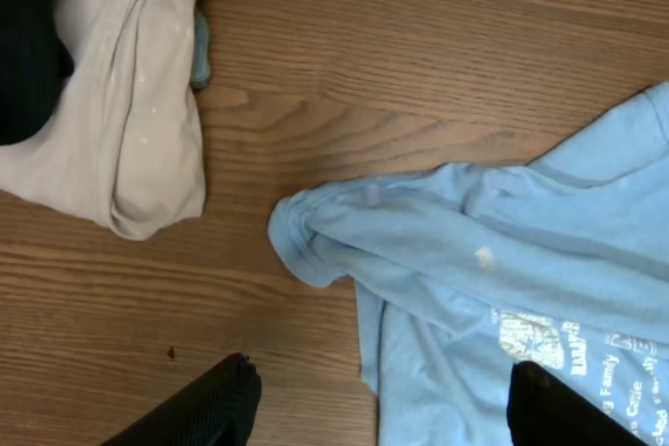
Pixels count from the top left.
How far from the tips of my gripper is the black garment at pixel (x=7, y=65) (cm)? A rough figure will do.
about 24 centimeters
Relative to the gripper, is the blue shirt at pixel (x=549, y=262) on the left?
no
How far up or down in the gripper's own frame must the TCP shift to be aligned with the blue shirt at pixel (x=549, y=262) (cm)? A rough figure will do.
10 centimeters down
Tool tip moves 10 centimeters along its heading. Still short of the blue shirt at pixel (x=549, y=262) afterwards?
yes
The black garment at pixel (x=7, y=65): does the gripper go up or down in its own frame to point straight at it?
up
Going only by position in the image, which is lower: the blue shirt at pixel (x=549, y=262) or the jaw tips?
the jaw tips
